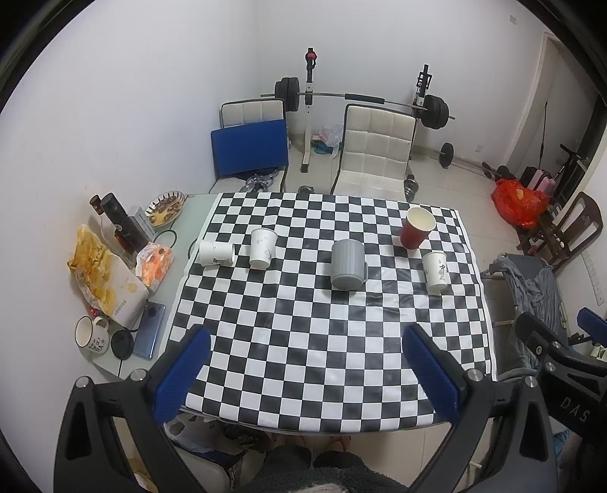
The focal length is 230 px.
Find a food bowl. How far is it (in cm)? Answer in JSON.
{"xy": [166, 208], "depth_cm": 75.0}
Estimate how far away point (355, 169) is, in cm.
137.3
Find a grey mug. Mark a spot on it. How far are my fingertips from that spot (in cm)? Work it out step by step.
Where the fingertips would meet: pixel (306, 318), depth ≈ 13.1 cm
Grey mug: pixel (347, 265), depth ≈ 56.4 cm
Forward = object depth − fingertip depth = 56.4 − 13.1 = 43.3 cm
Right of the fingertips ≈ 10.0 cm
Down from the fingertips ≈ -1.6 cm
Straight-line distance = √(forward² + right² + down²) = √(43.3² + 10.0² + (-1.6)²) = 44.5 cm
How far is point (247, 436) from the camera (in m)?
0.867
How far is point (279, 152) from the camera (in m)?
1.337
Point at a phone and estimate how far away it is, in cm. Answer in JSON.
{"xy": [149, 335], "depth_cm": 49.3}
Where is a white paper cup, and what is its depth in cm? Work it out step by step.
Position in the image: (261, 248)
Edge pixels: (260, 269), (264, 228)
Size in the image = √((264 − 260)² + (269 − 228)²) = 41 px
Real size ≈ 11.5 cm
Distance = focal length × real size ÷ size in the image = 230 × 11.5 ÷ 41 = 64.5 cm
